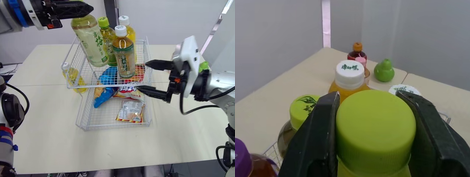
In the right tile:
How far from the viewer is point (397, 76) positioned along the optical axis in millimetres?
704

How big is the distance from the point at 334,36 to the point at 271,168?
3.117ft

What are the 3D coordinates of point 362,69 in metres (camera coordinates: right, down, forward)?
(0.010, -0.020, 0.201)

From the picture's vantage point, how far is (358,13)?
0.898 metres

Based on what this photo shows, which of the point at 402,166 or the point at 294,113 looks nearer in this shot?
the point at 402,166

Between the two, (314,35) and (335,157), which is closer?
(335,157)

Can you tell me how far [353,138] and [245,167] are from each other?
0.327ft

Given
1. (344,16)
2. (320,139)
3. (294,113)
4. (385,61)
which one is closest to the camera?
(320,139)

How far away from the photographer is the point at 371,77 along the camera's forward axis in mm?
692

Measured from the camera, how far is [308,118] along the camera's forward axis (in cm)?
7.2

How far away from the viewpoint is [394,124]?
0.072 meters

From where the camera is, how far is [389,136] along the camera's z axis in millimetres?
69

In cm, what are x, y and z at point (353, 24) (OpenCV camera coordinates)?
(0.6, -31.0, 94.6)

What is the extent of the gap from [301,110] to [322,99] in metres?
0.081

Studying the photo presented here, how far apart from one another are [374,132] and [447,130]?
0.080 ft

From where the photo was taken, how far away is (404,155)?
70 mm

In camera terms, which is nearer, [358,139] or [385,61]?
[358,139]

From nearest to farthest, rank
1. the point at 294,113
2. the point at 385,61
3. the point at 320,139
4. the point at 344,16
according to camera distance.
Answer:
the point at 320,139 < the point at 294,113 < the point at 385,61 < the point at 344,16

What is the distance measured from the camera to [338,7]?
935 millimetres

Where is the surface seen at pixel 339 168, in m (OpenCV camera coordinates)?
(-0.005, 0.032, 0.081)

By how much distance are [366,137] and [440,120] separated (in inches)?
1.06

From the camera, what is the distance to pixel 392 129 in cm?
7.1
